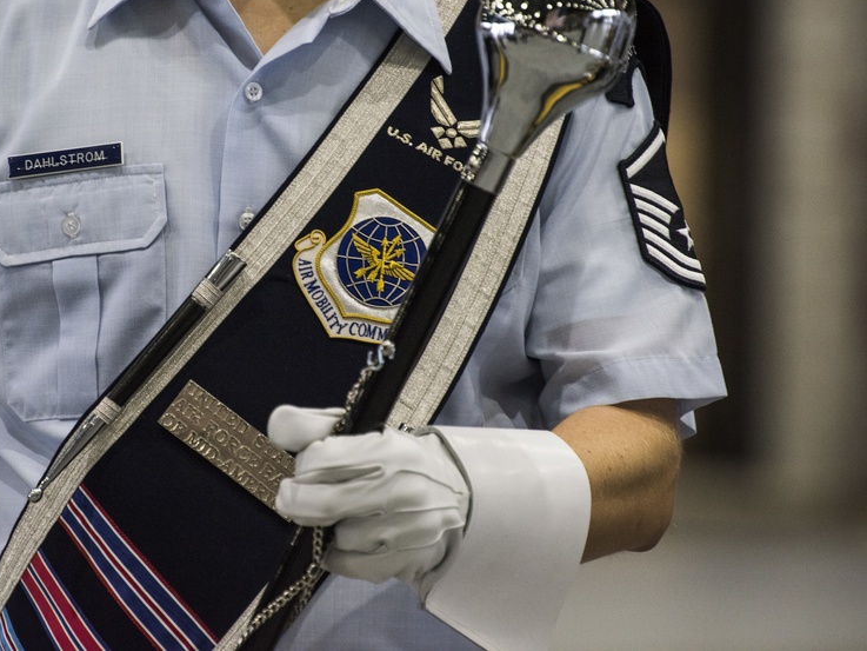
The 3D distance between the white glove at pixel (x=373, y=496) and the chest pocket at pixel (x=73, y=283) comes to 30 centimeters.
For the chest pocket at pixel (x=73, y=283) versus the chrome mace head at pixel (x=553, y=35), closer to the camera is the chrome mace head.
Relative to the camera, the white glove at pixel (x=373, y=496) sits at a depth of 114 centimeters.
